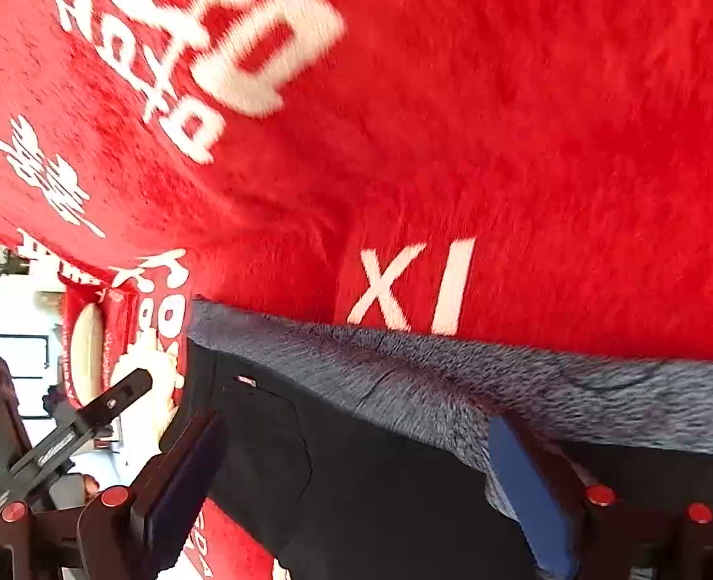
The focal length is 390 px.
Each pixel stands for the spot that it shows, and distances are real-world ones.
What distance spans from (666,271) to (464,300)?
9.4cm

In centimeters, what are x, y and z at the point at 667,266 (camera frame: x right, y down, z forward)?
(11.3, -1.0, 11.0)

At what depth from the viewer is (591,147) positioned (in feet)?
0.433

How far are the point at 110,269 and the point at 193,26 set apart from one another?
697mm

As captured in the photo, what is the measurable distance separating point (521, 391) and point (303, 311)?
0.634ft

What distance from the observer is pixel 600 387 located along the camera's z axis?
4.55 inches

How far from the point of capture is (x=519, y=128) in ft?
0.464

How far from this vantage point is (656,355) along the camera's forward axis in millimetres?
112

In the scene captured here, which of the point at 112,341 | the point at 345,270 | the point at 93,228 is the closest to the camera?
the point at 345,270

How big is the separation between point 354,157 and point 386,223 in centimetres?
5.2

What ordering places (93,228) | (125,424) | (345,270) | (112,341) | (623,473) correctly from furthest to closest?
1. (112,341)
2. (125,424)
3. (93,228)
4. (345,270)
5. (623,473)

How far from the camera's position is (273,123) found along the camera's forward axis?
0.167 meters

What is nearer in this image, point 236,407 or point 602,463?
point 602,463

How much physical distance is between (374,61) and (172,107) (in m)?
0.111

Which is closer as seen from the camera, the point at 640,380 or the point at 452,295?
the point at 640,380

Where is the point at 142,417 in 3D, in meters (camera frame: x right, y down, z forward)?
(-0.335, 0.195, 0.525)

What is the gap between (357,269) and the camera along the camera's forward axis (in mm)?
252

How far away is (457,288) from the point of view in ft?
0.609

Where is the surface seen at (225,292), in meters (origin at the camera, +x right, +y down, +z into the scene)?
(-0.139, 0.002, 0.401)

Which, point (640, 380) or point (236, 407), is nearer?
point (640, 380)

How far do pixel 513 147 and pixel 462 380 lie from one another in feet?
0.343

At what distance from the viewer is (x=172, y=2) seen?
10.3 cm

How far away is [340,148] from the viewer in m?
0.186
